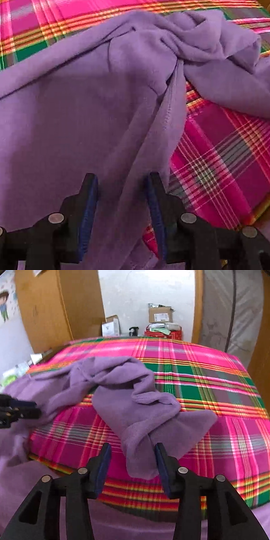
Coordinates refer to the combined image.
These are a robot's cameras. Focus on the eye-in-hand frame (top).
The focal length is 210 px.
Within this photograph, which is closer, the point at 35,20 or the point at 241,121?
the point at 241,121

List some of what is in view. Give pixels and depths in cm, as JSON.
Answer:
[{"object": "purple fleece garment", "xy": [25, 141], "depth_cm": 13.4}]

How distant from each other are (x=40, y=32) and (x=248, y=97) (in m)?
0.229

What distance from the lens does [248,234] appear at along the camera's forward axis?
0.066 metres

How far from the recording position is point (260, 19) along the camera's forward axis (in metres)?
0.299

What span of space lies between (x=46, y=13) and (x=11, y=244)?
0.831ft

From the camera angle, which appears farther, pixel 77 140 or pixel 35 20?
pixel 35 20

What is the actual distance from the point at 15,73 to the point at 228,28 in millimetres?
207

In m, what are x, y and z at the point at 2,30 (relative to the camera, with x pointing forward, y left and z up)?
(0.187, 0.161, 0.126)

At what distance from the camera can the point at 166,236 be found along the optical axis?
7.2cm

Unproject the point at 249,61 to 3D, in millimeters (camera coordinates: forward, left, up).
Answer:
(179, -120, 74)

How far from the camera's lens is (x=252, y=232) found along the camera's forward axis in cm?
6.6

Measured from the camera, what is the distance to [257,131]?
0.576ft

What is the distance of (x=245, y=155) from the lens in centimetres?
16.3

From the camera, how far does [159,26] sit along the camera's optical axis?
0.176 m

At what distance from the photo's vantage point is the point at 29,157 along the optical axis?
0.131 metres

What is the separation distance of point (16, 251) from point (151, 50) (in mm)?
170

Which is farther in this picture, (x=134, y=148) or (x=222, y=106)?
(x=222, y=106)
